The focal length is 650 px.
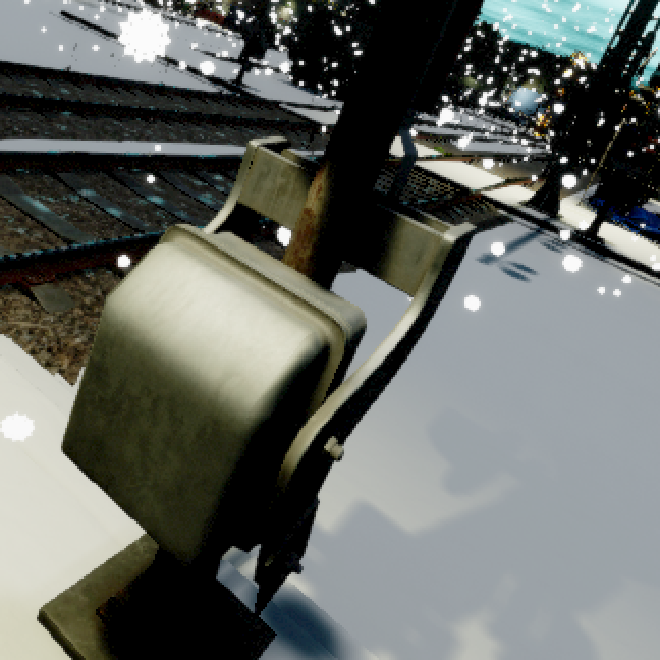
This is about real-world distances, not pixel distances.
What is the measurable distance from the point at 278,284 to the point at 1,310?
11.4 ft

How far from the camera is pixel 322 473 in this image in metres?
1.95

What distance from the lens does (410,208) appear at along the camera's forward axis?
6.93ft

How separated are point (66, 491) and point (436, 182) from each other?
15398 mm

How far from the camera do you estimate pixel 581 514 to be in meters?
5.58

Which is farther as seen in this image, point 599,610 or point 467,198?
point 467,198

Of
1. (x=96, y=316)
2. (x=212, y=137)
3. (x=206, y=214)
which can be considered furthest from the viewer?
(x=212, y=137)

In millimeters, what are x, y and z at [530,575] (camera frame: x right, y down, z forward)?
(1187, 1459, 4635)

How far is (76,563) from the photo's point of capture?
2.83 m

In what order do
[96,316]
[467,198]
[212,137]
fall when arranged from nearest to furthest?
[96,316], [212,137], [467,198]

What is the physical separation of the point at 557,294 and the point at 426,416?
6571 mm

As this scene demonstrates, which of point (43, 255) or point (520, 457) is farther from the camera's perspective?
point (520, 457)

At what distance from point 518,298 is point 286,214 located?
8.86 meters

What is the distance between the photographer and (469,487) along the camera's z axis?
17.1ft

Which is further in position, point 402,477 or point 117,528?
point 402,477

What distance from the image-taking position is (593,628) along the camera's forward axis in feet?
14.6

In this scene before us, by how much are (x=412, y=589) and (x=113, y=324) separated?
2.91 meters

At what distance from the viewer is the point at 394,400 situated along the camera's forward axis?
5930mm

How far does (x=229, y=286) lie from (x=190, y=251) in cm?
19

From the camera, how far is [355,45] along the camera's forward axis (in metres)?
31.2

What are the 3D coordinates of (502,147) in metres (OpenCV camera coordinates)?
(9.31, -10.30, 36.75)

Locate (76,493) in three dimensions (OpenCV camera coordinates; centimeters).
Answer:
(-121, 76, 311)

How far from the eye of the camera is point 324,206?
1.94 meters
